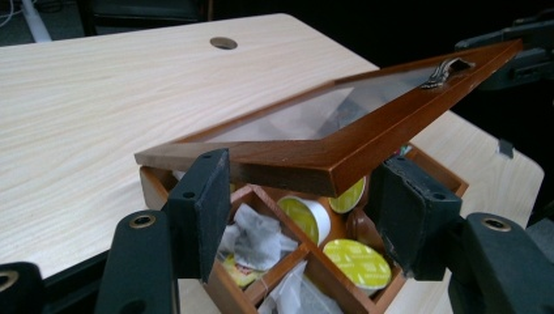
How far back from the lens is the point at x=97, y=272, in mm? 63
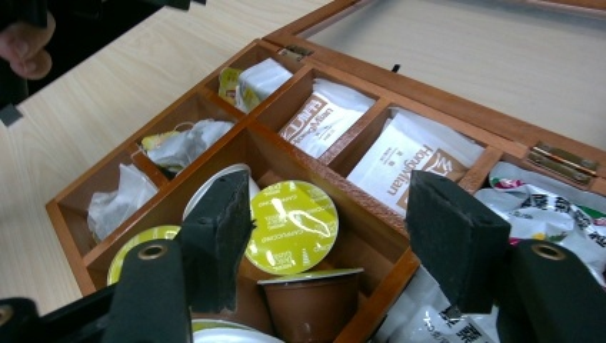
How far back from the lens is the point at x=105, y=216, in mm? 205
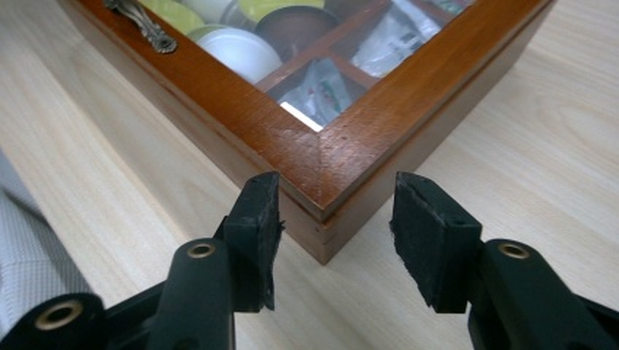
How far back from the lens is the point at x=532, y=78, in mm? 211
